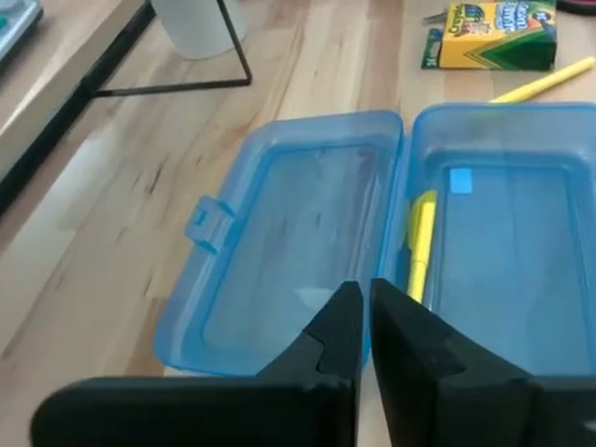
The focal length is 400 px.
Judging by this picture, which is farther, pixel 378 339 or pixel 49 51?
pixel 49 51

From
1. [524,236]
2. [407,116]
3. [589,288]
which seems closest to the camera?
[589,288]

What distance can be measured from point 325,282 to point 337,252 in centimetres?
2.5

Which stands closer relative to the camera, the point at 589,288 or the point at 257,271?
the point at 589,288

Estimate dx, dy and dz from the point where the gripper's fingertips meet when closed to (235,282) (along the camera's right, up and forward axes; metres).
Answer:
(-0.062, -0.022, 0.182)

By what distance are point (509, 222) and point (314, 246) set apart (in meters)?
0.136

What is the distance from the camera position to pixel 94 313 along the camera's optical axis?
0.995 feet

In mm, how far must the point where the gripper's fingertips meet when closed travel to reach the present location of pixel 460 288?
163

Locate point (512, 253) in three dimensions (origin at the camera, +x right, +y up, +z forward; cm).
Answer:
(14.0, -2.0, 25.2)

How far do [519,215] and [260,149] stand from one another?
0.705 feet

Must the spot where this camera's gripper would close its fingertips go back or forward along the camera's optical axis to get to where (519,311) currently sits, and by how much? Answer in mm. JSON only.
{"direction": "forward", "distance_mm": 120}

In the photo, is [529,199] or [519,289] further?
[529,199]

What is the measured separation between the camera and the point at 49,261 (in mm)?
347

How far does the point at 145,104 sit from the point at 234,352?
1.064ft

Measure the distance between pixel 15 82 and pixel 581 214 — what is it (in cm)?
34.5

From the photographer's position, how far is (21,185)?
16.55 inches

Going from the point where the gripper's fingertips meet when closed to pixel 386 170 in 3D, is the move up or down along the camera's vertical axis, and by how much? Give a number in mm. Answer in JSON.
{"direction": "up", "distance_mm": 62}

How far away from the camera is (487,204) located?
278 millimetres

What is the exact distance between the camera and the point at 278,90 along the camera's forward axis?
42.4 centimetres

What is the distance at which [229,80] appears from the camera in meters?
0.455

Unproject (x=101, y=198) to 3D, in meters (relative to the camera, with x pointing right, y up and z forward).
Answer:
(-0.180, 0.023, 0.381)

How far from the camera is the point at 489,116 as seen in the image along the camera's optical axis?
29.2 cm

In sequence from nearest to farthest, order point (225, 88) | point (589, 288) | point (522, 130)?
point (589, 288)
point (522, 130)
point (225, 88)

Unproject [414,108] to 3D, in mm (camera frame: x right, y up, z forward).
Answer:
(106, 105, 360)

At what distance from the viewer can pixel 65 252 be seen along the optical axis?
0.349 meters

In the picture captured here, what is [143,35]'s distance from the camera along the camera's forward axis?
1.879ft

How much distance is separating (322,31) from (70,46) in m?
0.318
